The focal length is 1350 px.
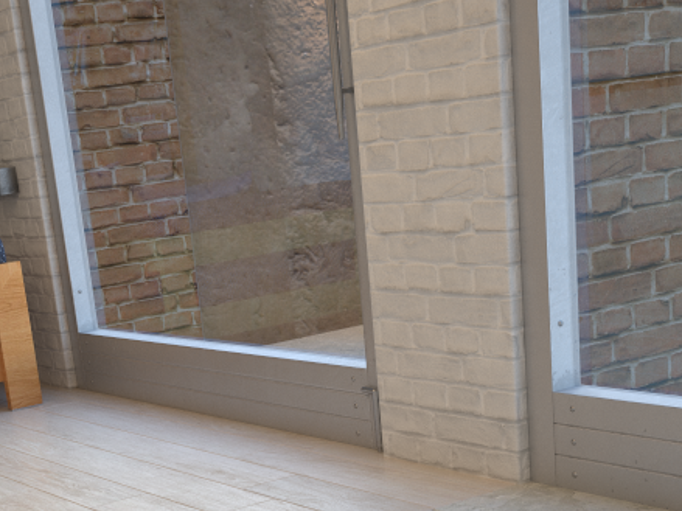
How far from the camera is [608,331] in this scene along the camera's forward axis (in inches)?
124

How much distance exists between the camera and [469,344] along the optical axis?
3.37 metres

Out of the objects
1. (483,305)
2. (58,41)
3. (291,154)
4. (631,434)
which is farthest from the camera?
(58,41)

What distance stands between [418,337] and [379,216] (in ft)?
1.06

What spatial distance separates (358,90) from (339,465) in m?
0.95

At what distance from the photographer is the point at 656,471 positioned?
2.98 meters

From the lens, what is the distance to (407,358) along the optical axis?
358 centimetres

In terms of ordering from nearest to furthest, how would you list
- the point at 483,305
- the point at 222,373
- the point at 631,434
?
1. the point at 631,434
2. the point at 483,305
3. the point at 222,373

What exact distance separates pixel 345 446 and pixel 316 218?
652 mm

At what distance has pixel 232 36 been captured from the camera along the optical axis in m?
4.24

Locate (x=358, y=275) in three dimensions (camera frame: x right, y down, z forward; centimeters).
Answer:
(5, 6, 388)

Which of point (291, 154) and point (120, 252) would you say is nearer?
point (291, 154)

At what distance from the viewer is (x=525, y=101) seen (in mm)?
3196

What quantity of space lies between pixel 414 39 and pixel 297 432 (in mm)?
1252

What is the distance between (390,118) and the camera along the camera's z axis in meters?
3.52

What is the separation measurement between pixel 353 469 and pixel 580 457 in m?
0.68

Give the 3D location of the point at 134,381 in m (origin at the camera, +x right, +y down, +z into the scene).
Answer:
(-0.75, 0.44, 4.95)

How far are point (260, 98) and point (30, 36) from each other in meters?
1.43

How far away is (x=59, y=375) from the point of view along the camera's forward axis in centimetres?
541

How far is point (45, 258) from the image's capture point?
17.5 ft

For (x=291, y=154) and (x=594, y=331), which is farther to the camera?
(x=291, y=154)

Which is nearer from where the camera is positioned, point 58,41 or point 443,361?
point 443,361

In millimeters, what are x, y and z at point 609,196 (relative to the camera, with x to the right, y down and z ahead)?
(574, -114, 3109)
